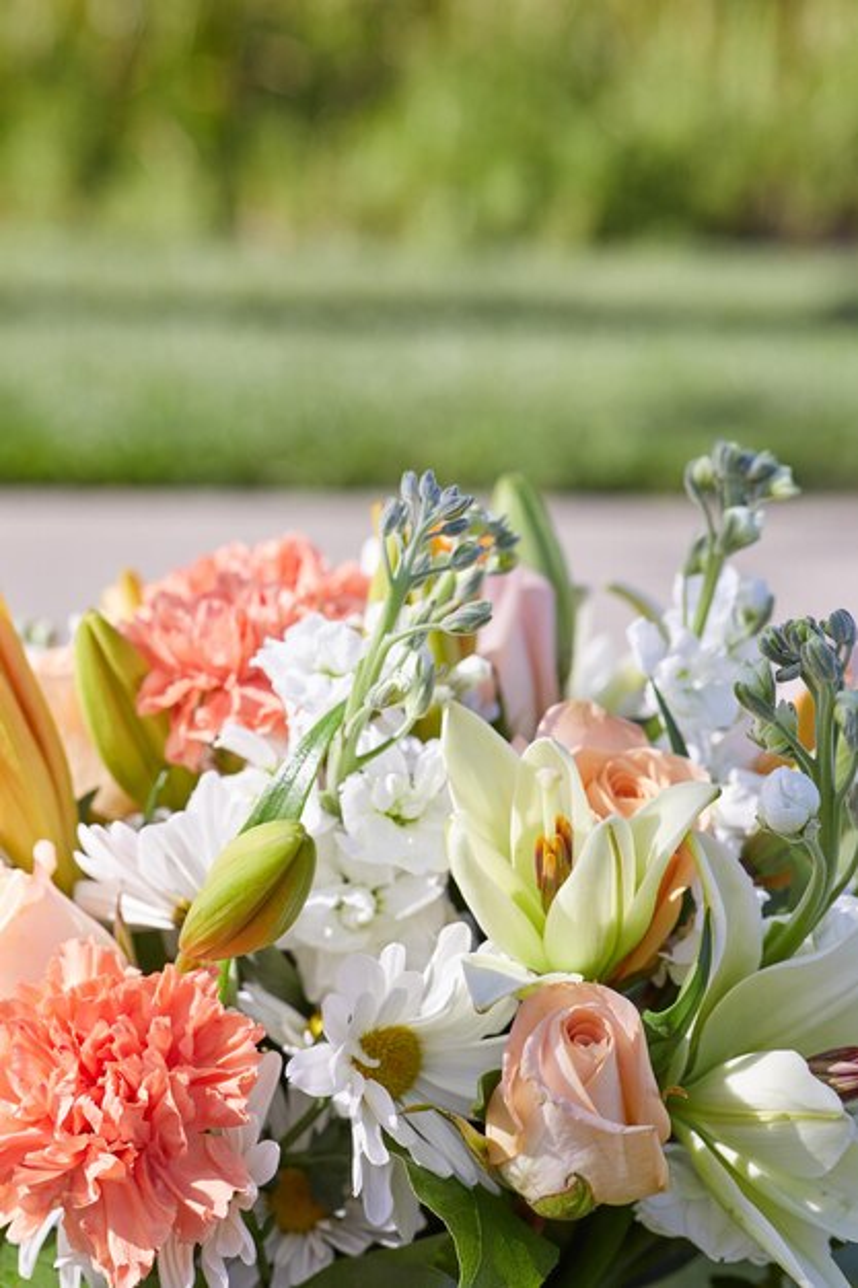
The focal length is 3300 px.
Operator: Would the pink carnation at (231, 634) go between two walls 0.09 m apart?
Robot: yes
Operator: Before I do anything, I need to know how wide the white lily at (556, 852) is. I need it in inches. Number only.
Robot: 2.6
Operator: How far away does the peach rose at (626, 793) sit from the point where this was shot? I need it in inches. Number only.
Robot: 30.3
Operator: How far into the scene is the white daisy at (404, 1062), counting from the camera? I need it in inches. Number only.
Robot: 29.0
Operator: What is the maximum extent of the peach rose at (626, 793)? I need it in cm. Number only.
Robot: 5.6
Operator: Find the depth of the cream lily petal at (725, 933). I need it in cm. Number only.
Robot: 72.6
